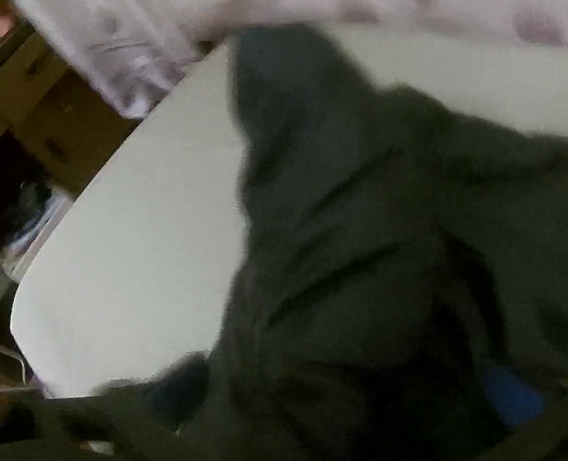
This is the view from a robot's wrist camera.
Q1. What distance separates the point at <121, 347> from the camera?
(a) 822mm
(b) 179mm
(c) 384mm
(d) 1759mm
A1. c

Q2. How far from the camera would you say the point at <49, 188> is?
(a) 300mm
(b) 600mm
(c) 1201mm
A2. c

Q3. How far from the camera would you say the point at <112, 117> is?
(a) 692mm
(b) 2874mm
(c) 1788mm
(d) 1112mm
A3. d

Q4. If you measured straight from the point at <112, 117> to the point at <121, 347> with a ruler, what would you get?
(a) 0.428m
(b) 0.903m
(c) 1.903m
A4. b

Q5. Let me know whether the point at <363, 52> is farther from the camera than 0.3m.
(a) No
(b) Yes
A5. b

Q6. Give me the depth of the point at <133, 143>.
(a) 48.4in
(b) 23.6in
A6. b

